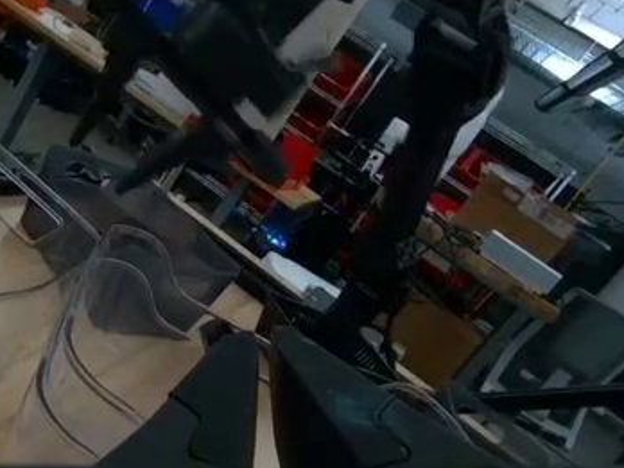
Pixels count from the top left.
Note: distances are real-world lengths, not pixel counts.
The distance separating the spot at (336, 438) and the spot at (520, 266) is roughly 8.1 ft.
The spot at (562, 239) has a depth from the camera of 8.6 ft.
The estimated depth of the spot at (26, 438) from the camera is 1.0 ft.
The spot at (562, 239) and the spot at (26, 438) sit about 8.5 ft from each other.
